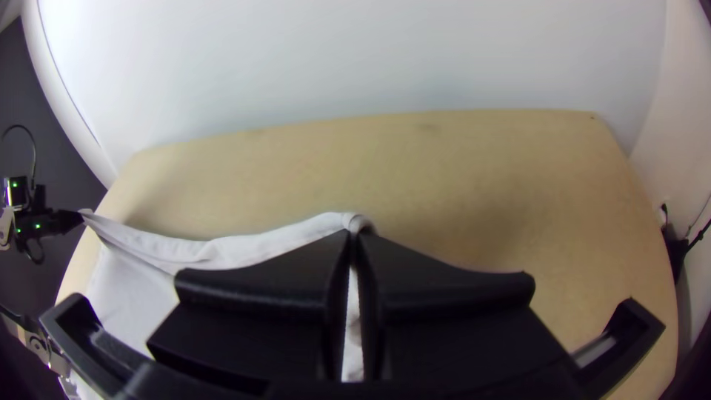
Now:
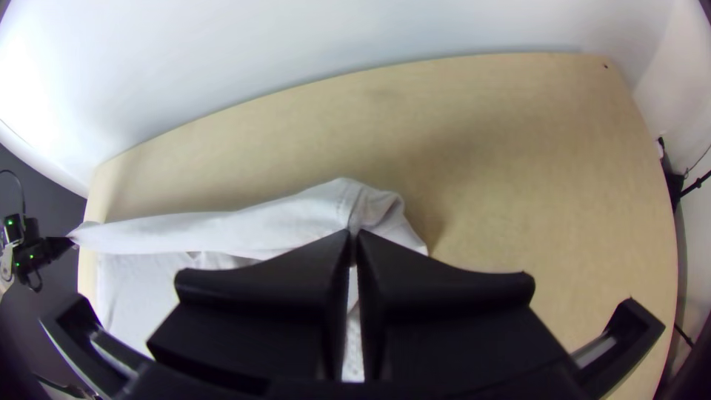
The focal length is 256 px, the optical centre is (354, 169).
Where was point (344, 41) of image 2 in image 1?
[401, 92]
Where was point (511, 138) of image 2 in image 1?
[513, 157]
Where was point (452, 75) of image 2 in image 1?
[474, 121]
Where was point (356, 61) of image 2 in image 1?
[406, 110]
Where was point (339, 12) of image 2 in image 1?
[402, 69]
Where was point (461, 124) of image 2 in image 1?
[479, 148]
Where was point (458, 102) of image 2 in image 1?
[477, 136]
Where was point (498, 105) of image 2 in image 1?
[505, 139]
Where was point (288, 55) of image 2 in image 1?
[358, 95]
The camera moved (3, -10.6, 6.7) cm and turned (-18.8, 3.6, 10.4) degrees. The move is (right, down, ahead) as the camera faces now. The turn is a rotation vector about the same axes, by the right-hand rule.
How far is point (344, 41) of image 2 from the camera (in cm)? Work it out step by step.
Same point in image 1: (401, 92)
Lens distortion: too large to triangulate
Estimated depth ≈ 26.5 cm
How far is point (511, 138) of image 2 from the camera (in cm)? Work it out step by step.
Same point in image 1: (513, 157)
Lens distortion: too large to triangulate
Estimated depth ≈ 18.4 cm
